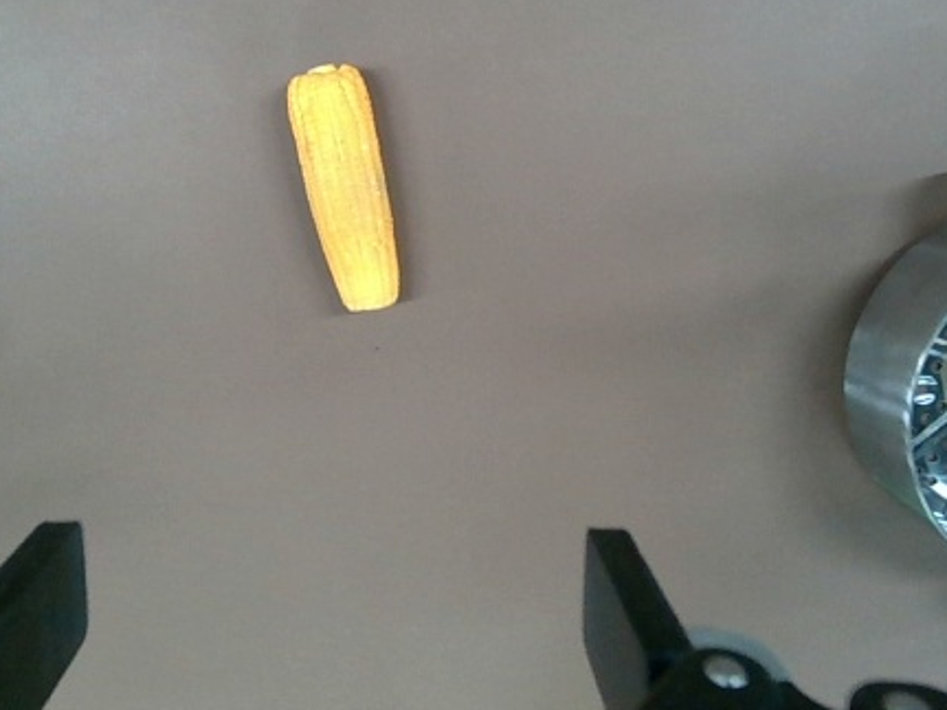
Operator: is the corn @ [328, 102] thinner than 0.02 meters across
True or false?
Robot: False
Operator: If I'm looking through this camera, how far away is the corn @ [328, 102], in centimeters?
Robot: About 51.3 centimeters
